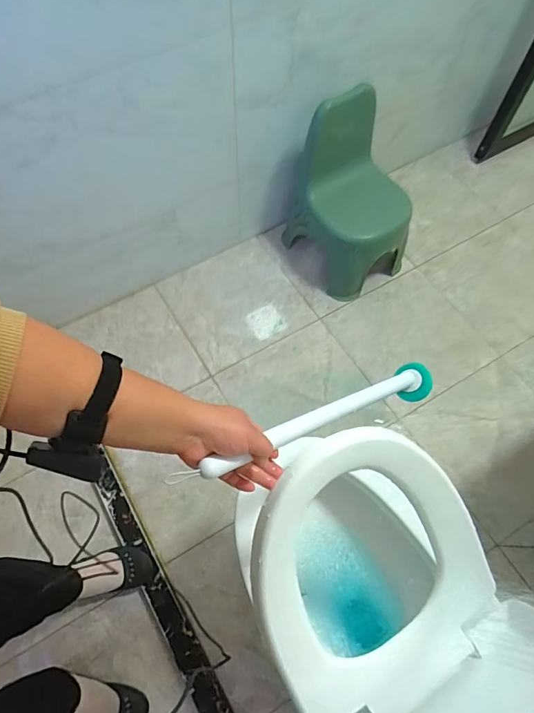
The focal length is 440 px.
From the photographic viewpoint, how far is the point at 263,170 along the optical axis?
129.0cm

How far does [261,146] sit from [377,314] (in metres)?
0.597

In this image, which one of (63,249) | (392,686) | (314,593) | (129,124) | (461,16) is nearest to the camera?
(392,686)

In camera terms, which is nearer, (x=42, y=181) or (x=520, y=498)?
(x=42, y=181)

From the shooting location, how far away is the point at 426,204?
1623 mm

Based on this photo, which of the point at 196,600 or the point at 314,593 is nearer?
the point at 314,593

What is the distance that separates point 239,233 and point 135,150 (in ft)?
1.477

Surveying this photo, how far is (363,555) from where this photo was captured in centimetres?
87.1

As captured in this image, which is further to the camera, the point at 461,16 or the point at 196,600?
the point at 461,16

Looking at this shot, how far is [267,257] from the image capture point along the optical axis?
1.472 metres

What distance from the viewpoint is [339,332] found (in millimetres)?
1391

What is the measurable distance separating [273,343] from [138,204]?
1.768ft

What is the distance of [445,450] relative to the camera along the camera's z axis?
121.1 cm

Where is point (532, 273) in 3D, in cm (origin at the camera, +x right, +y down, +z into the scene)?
(89.3, -27.6, 154.3)

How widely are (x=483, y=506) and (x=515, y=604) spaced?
510mm

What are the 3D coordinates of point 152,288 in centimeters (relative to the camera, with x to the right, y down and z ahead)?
(-36.5, -21.2, 140.5)

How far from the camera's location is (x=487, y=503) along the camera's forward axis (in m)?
1.164

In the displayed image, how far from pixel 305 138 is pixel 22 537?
1.299 meters

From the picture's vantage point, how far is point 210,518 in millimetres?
1110

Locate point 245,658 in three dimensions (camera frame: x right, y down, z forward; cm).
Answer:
(-4.9, 69.5, 97.5)

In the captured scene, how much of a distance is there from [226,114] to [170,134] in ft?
0.484

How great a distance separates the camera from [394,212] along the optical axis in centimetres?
132.3

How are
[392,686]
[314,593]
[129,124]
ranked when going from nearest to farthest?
1. [392,686]
2. [314,593]
3. [129,124]
